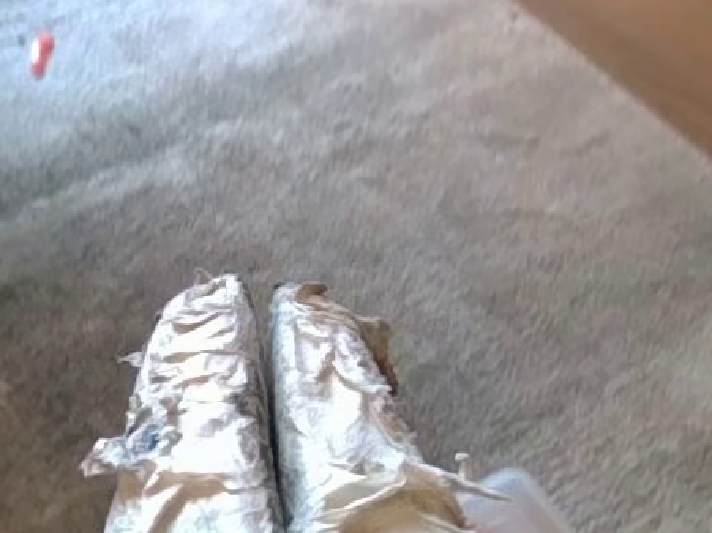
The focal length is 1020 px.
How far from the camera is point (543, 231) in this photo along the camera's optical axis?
1.018 m

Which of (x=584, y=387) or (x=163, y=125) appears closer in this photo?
(x=584, y=387)

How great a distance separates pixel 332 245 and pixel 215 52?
296 millimetres

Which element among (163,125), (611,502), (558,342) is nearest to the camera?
(611,502)

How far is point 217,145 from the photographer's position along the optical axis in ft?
3.381

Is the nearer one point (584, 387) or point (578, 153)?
point (584, 387)

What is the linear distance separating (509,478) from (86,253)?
428mm

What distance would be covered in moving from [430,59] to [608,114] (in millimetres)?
194

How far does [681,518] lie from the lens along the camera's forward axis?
2.733 feet

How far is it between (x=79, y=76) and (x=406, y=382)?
1.613 ft

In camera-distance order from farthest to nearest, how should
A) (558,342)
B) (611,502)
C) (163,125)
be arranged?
1. (163,125)
2. (558,342)
3. (611,502)

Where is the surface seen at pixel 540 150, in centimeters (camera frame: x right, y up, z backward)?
(18.0, 11.3, -109.3)

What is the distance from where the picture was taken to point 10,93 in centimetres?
104.0

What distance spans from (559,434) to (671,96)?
476mm

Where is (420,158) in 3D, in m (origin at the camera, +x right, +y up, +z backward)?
(0.060, 0.105, -1.057)

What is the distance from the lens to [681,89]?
119.6cm

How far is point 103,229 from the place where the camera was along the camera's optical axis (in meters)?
0.936

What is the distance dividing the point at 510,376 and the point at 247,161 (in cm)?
33.2

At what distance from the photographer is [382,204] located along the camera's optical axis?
1008 mm

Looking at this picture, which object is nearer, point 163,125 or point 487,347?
point 487,347

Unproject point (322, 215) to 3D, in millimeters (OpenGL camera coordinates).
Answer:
(-34, 47, -987)

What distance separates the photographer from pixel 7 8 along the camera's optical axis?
1.128 metres

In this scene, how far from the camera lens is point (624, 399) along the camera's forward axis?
0.901m
